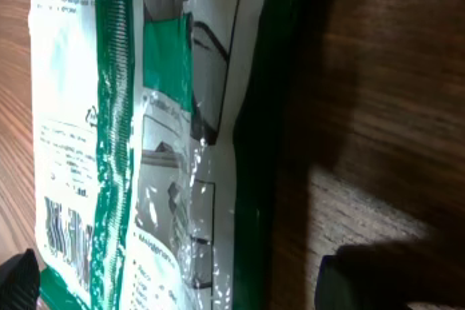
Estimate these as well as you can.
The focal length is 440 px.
fingers to the green packet forward along the approach axis ... 5.9 cm
the green packet sideways correction ... Left: 2.1 cm
